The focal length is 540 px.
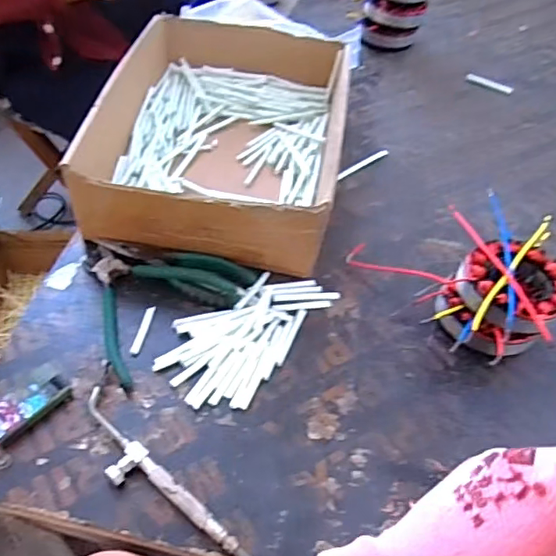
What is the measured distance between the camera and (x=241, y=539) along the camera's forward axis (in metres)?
0.36

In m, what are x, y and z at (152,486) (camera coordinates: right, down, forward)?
(-0.090, 0.151, 0.376)

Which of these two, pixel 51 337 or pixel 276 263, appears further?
pixel 276 263

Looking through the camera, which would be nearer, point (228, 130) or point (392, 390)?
point (392, 390)

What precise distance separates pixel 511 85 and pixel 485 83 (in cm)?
3.5

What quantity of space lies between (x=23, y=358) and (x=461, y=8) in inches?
34.75

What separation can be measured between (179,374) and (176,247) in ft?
0.43

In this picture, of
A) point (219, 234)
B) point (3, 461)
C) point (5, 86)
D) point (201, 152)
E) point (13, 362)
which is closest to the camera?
point (3, 461)

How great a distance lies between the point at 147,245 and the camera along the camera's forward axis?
1.691 ft

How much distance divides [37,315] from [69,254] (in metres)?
0.07

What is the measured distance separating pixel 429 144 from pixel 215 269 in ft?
1.14

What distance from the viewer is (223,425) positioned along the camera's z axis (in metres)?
0.42

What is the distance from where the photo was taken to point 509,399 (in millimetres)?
462

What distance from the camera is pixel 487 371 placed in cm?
48.1

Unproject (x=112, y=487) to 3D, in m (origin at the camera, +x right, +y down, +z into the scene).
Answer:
(-0.120, 0.152, 0.374)

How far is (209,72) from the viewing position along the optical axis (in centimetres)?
70.3

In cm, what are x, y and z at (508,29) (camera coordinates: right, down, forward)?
(36.5, -39.5, 93.2)

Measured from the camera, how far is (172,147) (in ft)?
2.04

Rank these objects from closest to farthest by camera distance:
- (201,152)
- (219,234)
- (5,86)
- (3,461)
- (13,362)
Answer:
(3,461)
(13,362)
(219,234)
(201,152)
(5,86)

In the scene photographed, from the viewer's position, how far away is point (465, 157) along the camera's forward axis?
0.69 meters

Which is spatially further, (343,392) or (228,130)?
(228,130)

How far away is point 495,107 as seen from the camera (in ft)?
2.54

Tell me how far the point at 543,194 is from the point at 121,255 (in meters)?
0.49
